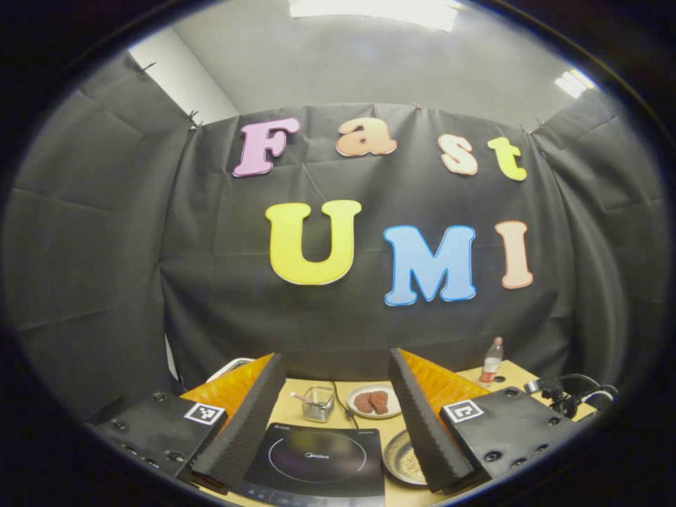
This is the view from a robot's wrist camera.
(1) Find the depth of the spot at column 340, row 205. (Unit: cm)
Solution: Approximately 86 centimetres.
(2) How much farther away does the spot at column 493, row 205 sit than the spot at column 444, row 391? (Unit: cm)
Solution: Approximately 75 centimetres.
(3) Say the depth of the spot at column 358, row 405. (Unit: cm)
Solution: Approximately 60 centimetres.
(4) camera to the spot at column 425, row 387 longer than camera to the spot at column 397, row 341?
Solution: No.
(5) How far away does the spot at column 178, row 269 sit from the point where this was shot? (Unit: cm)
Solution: Approximately 81 centimetres.
